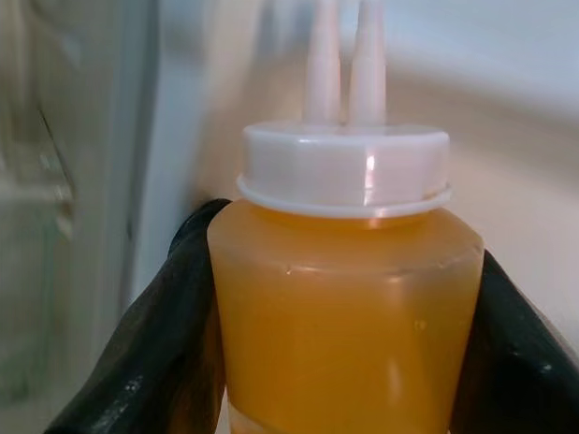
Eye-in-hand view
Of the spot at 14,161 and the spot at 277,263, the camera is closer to the spot at 277,263.
